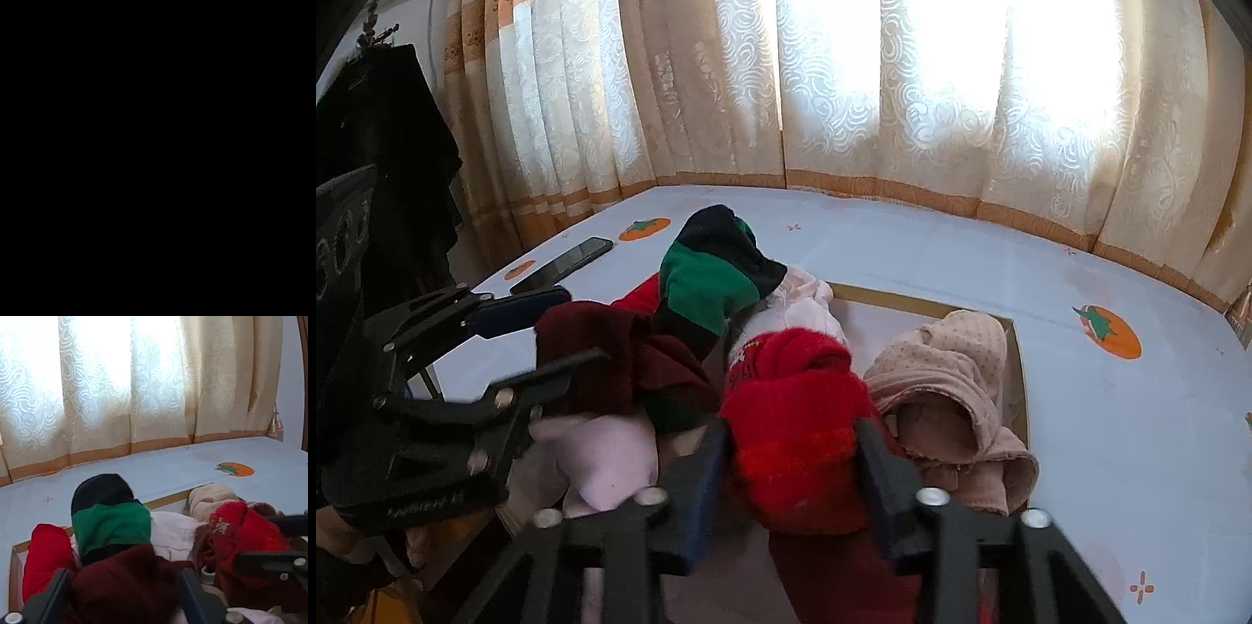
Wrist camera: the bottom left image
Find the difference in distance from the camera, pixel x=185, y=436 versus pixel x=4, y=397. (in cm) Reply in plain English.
Measured from the camera, pixel x=185, y=436 sits behind pixel x=4, y=397 by 24.6 centimeters.
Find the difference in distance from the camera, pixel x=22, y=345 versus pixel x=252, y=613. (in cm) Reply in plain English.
Measured from the camera, pixel x=22, y=345 sits behind pixel x=252, y=613 by 27.6 centimeters.
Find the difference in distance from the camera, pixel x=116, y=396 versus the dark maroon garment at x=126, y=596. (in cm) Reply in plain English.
Measured from the camera, pixel x=116, y=396 sits behind the dark maroon garment at x=126, y=596 by 43.1 centimeters.
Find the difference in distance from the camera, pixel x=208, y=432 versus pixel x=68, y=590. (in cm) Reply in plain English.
Measured from the camera, pixel x=208, y=432 sits behind pixel x=68, y=590 by 57.3 centimeters.
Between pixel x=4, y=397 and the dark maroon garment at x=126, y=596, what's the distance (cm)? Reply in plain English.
distance from pixel x=4, y=397 to the dark maroon garment at x=126, y=596 is roughly 49.0 centimeters
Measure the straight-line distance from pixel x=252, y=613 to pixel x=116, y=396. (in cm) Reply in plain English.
A straight line from pixel x=252, y=613 to pixel x=116, y=396 would be 51.9 centimeters long.
